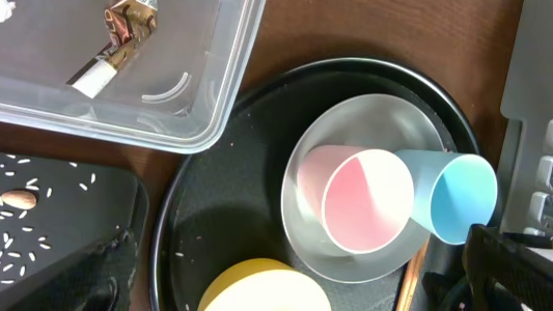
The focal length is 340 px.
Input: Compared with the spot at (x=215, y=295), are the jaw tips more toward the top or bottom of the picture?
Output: top
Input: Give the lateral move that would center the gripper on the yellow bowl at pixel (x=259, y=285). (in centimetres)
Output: 3.4 left
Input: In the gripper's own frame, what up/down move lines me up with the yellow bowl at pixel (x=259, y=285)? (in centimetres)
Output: 15.7 down
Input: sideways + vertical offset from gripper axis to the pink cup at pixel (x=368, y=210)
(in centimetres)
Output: 5.0 right / 10.1 down
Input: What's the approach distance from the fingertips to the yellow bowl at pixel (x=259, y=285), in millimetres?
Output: 110
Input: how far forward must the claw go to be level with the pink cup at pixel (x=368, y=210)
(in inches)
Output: 5.2
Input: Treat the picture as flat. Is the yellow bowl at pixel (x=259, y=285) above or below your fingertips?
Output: below
